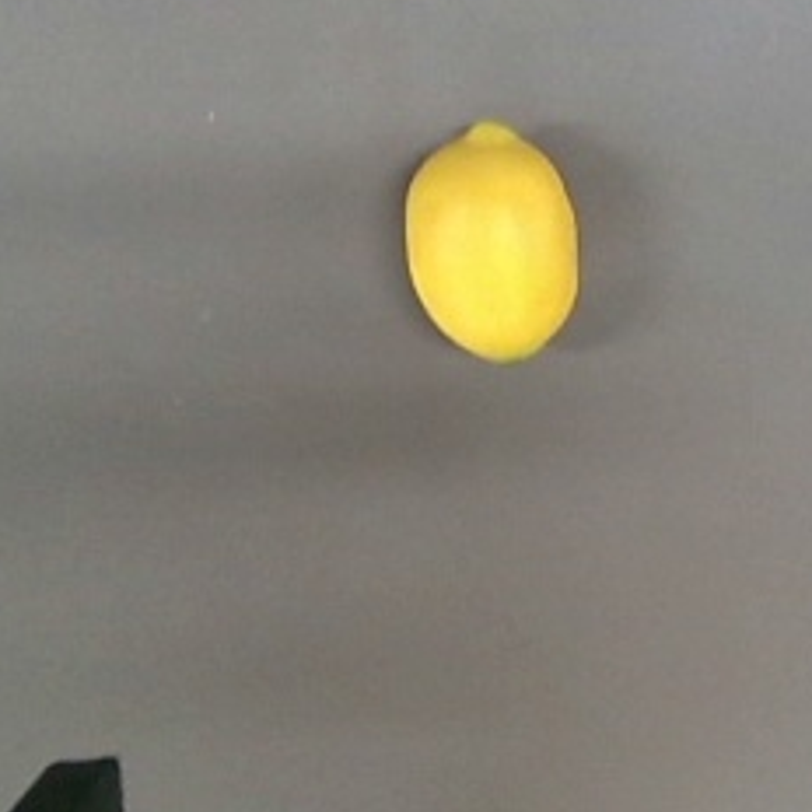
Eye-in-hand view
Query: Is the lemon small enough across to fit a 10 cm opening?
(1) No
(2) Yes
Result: (2) Yes
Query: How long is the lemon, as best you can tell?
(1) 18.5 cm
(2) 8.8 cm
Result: (2) 8.8 cm
